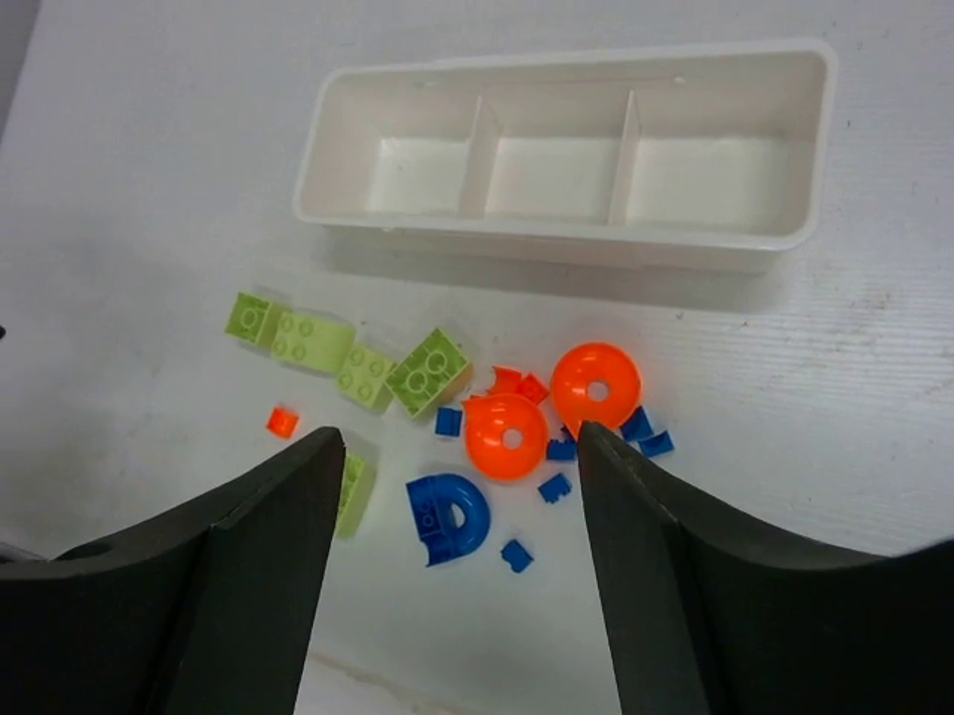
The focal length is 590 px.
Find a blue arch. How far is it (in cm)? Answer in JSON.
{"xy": [449, 516], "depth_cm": 33.3}
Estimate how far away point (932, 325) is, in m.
0.273
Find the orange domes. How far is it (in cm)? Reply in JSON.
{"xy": [507, 435], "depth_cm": 32.1}
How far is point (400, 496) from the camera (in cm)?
35.6
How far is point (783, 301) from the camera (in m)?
0.298
